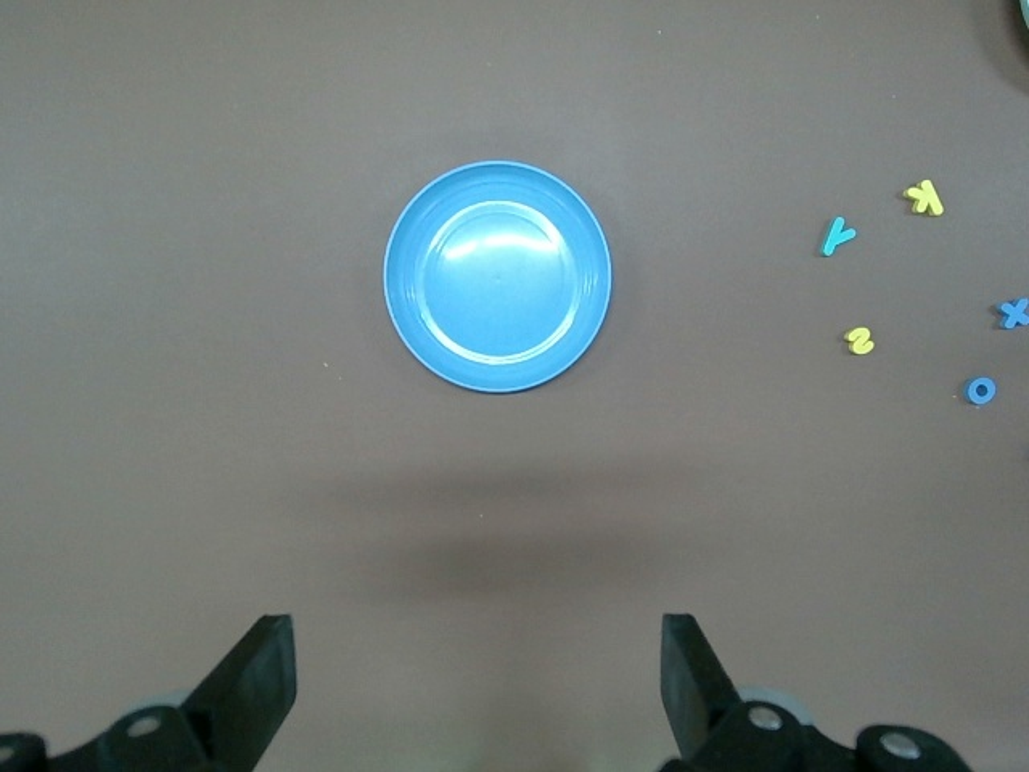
range to the round mid-blue plate at 499,258: 0.554 meters
the round mid-blue plate at 499,258 real width: 0.196 meters
